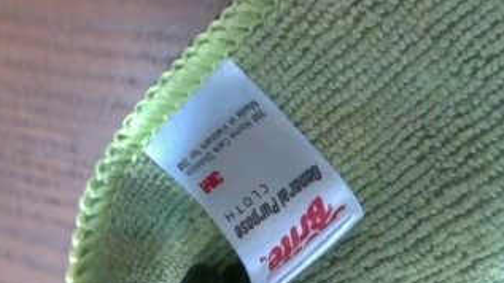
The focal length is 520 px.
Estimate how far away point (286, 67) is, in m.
0.078
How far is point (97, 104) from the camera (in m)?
0.094
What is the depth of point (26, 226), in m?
0.108
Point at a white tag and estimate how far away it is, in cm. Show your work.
Pixel: (252, 180)
Opposite edges: (178, 111), (310, 264)
Size in pixels = √((310 − 178)² + (264 − 111)²) = 202 px
Real size ≈ 3.2 cm
Depth = focal length × real size ÷ size in pixels = 520 × 3.2 ÷ 202 = 8.2 cm
